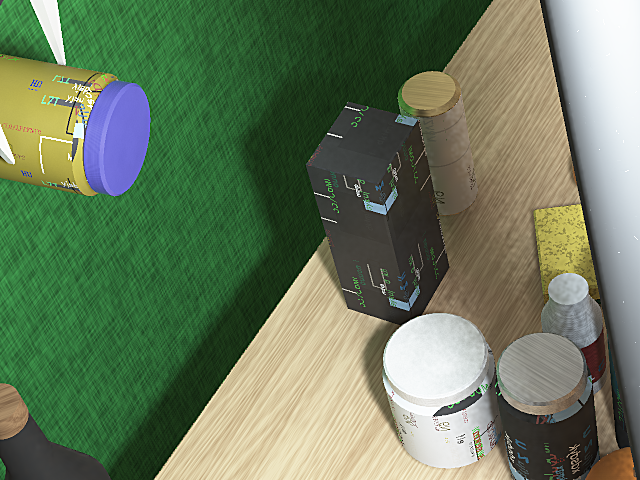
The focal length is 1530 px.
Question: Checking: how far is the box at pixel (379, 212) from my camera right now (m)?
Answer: about 1.175 m

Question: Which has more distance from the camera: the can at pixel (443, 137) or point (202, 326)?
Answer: point (202, 326)

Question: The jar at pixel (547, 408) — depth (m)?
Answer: about 1.051 m

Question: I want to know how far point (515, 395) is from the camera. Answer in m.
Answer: about 1.056 m

